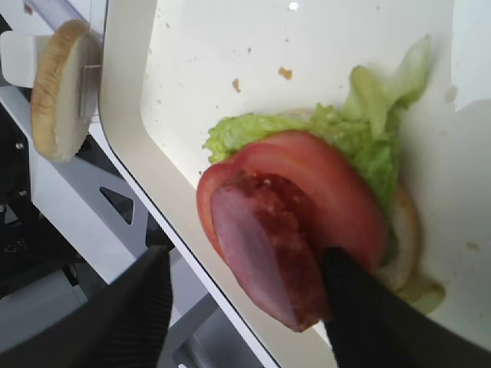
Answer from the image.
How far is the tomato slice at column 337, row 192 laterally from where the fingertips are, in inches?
right: 1.1
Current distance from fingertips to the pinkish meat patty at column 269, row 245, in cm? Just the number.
1.6
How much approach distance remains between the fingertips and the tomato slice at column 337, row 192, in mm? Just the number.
6
